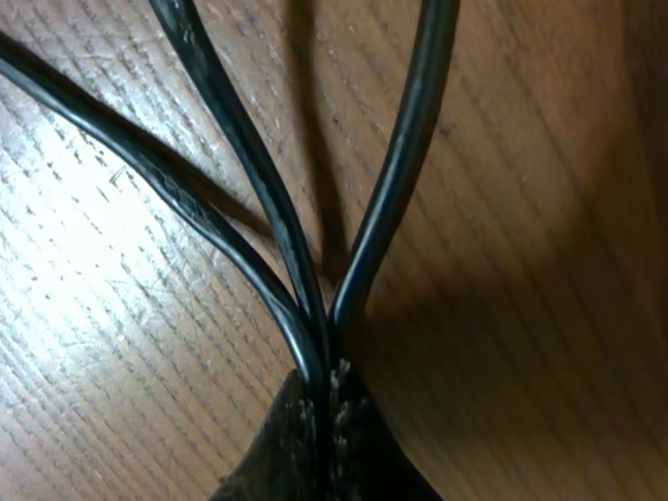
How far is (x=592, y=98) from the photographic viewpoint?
8.0 centimetres

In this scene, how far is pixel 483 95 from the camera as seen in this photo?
0.080 meters

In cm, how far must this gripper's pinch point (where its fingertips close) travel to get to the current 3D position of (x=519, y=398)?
4.5

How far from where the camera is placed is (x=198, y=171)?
8.4 cm

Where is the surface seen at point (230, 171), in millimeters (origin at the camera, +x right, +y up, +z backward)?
(-20, 15, -84)

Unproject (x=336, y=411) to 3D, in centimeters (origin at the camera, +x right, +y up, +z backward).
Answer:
(0.0, -2.6, -7.3)

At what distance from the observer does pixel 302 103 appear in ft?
0.263

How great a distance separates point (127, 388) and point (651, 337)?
0.111 m

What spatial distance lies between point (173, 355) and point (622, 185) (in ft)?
0.310

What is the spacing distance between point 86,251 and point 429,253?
0.068 m

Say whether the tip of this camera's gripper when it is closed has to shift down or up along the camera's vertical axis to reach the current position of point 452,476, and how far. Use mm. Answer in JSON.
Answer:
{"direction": "down", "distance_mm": 17}

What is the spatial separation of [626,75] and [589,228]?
27mm

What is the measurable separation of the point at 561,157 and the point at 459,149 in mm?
18

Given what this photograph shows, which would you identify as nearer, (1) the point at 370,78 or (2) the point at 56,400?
(1) the point at 370,78

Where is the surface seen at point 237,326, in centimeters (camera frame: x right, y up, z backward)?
(-2.0, -1.6, -9.4)

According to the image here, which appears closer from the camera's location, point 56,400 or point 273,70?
point 273,70

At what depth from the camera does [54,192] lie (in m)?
0.085

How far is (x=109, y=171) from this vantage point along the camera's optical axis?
0.084 meters

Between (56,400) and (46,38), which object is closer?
(46,38)

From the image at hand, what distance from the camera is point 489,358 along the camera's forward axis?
0.095m

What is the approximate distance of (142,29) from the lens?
7.7 centimetres

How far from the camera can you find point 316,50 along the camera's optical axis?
78mm

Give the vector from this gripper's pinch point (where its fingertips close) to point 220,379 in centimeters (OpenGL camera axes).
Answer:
(-2.0, 0.6, -0.3)

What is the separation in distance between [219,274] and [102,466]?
59mm

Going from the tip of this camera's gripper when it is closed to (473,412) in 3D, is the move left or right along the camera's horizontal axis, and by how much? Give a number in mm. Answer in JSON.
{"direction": "right", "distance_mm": 35}
